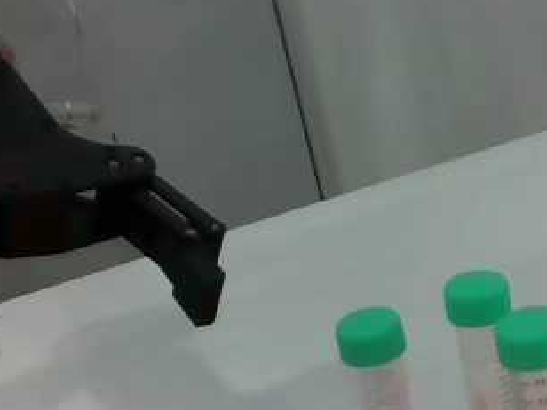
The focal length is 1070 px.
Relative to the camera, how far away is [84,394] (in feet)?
1.97

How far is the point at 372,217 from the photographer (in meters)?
0.77

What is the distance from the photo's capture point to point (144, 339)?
65.4cm

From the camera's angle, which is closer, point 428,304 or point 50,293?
point 428,304

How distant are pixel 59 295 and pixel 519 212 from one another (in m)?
0.32

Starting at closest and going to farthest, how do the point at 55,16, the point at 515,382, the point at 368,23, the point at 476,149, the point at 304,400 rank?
the point at 515,382 → the point at 304,400 → the point at 476,149 → the point at 368,23 → the point at 55,16

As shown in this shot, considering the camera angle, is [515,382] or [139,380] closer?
[515,382]

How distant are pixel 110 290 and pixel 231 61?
4.437ft

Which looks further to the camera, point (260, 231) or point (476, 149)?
point (476, 149)

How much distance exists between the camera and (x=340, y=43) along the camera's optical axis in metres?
1.80

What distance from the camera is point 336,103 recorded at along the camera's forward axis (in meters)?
1.91

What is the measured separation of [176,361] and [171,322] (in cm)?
5.6

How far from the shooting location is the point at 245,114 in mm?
2089

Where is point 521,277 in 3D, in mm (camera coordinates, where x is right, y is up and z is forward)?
(146, -43, 625)

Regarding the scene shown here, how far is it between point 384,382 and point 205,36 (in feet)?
5.74

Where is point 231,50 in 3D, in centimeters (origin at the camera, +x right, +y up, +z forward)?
(-7.7, 29.0, 204.5)

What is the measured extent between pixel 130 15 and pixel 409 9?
670 mm

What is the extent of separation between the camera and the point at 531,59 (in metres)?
1.23

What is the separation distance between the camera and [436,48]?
4.818 feet

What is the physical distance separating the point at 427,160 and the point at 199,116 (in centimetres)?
60.0

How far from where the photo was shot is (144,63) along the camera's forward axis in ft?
6.67

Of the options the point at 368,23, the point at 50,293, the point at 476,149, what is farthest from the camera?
the point at 368,23

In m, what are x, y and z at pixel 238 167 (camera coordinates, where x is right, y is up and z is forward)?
(-0.068, 0.073, 2.122)
